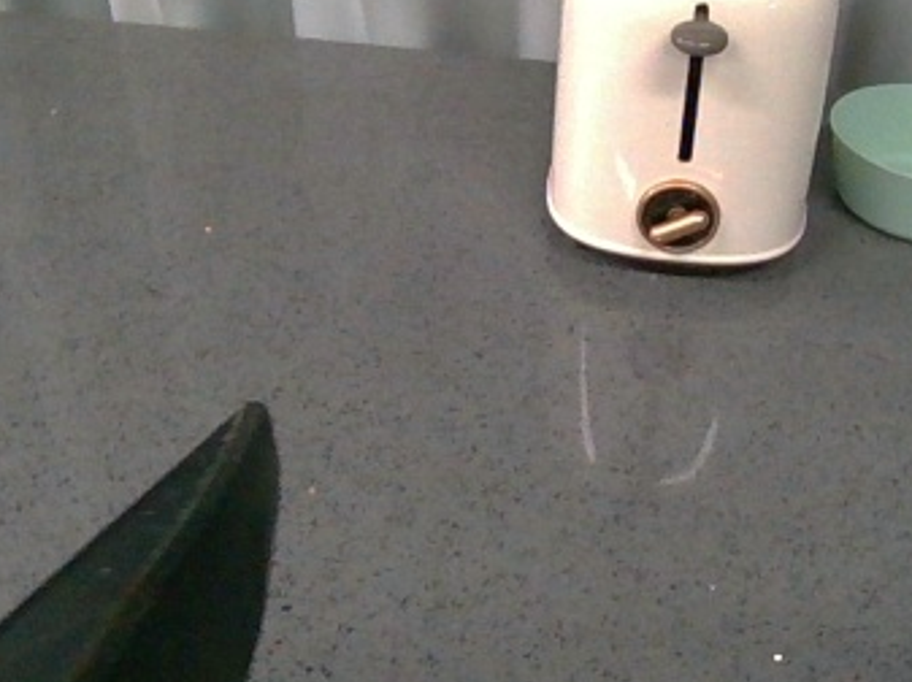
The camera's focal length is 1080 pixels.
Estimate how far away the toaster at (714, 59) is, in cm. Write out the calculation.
Real size ≈ 12.1 cm
Edges: (561, 47), (825, 69)
Apparent size = √((825 - 561)² + (69 - 47)²) = 265 px
Distance from the camera = focal length · real size / apparent size = 1080 · 12.1 / 265 = 49.3 cm
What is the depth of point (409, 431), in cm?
45.1
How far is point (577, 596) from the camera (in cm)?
38.1
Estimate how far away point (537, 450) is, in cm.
44.3
